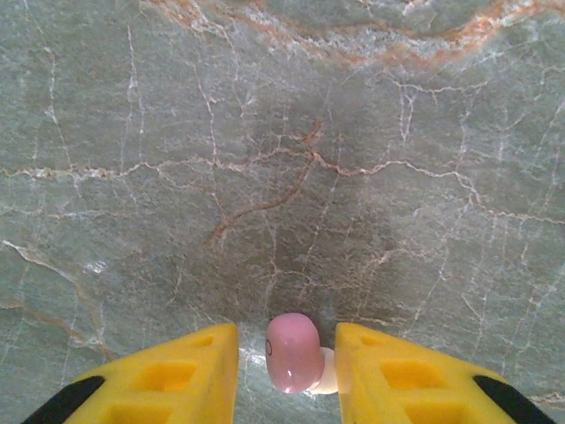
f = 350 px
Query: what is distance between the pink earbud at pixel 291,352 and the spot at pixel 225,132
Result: ~0.060m
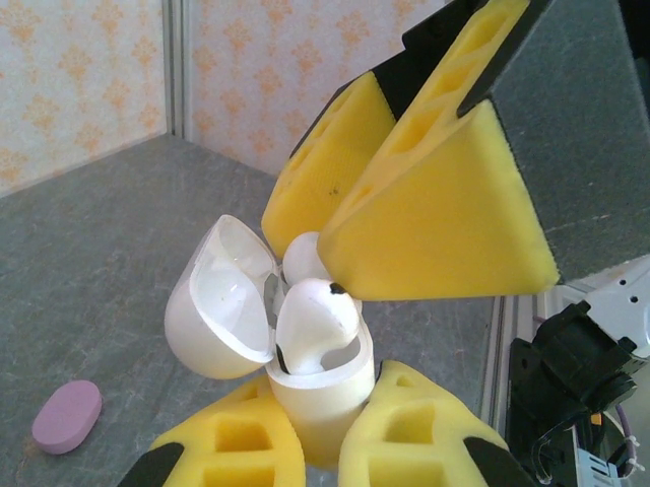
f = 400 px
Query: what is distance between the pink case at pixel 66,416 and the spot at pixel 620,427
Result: ~0.592m
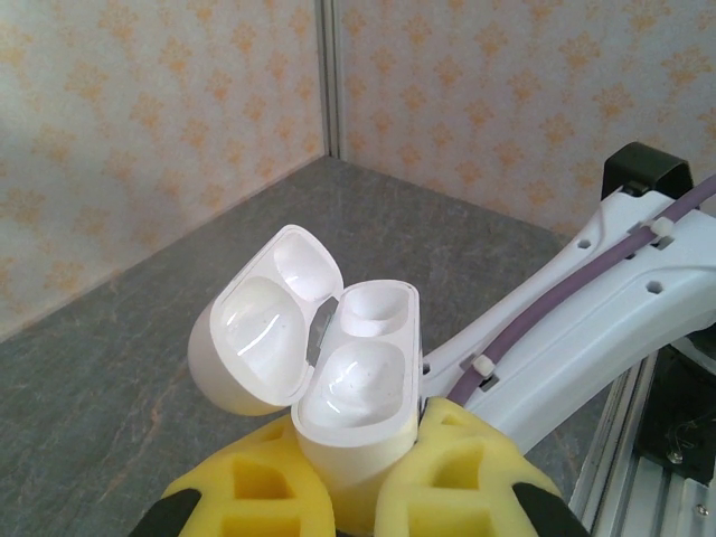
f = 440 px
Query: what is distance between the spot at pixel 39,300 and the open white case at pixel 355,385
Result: ~0.732m
